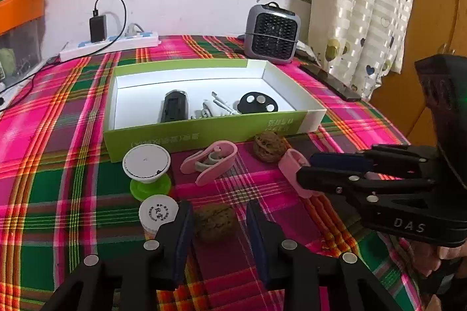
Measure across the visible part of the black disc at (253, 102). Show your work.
Real span ≈ 4.5 cm
Endpoints: (237, 104), (274, 101)
Apparent span = √((274 - 237)² + (104 - 101)²) = 37 px
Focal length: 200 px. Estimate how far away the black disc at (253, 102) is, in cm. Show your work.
Distance = focal length × real span / apparent span = 200 × 4.5 / 37 = 24.3 cm
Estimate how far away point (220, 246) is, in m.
0.129
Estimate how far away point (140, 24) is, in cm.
46.8
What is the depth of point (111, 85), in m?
0.206
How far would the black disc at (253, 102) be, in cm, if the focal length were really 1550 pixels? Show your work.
Distance = focal length × real span / apparent span = 1550 × 4.5 / 37 = 188.5 cm
